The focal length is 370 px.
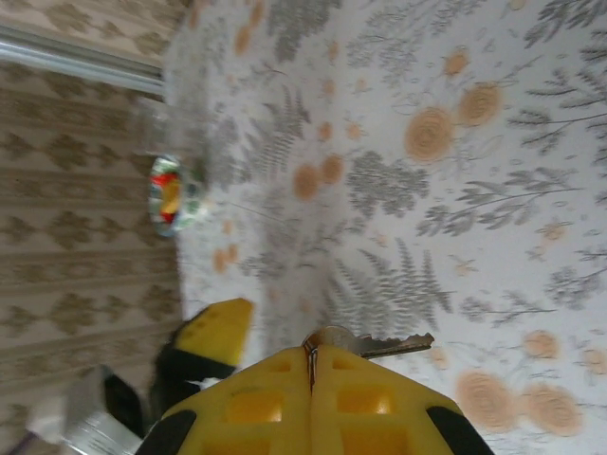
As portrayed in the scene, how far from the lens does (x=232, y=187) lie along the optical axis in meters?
0.511

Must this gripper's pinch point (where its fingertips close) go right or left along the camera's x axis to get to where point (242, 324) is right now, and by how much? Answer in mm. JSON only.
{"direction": "left", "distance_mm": 53}

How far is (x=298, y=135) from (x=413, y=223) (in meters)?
0.174

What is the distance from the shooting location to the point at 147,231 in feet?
2.326

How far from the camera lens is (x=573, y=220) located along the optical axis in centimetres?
21.2

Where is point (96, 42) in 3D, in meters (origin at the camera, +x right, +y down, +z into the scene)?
(-0.387, -0.341, 0.674)

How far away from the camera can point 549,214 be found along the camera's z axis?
22.1 centimetres

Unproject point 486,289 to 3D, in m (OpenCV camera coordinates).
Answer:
(0.122, 0.042, 0.251)

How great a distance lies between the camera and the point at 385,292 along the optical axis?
315 millimetres

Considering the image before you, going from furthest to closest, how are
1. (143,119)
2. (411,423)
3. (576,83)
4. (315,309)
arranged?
1. (143,119)
2. (315,309)
3. (576,83)
4. (411,423)

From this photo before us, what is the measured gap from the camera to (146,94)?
77.3cm

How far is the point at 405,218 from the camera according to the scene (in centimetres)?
30.0

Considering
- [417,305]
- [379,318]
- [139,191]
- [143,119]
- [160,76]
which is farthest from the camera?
[160,76]

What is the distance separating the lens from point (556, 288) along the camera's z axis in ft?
0.718

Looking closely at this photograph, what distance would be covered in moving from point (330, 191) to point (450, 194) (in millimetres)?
126

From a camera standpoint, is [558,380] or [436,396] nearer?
[436,396]

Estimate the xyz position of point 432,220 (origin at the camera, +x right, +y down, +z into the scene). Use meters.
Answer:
(0.096, -0.005, 0.282)

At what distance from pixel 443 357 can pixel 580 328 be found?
9.4 cm

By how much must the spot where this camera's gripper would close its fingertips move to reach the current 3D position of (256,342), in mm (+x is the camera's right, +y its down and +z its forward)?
(-64, 110, 373)

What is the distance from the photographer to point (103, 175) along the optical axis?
2.241 feet

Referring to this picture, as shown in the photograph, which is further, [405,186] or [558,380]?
[405,186]

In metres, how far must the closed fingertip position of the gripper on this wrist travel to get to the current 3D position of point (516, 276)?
0.196

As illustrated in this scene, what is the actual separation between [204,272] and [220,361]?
0.298 m

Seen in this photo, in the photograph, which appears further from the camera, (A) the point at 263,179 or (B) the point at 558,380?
(A) the point at 263,179

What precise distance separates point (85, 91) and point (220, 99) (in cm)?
34.3

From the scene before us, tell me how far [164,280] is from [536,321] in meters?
0.636

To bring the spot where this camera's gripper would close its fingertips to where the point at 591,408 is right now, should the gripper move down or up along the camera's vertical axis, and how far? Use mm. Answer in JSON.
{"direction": "down", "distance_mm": 66}
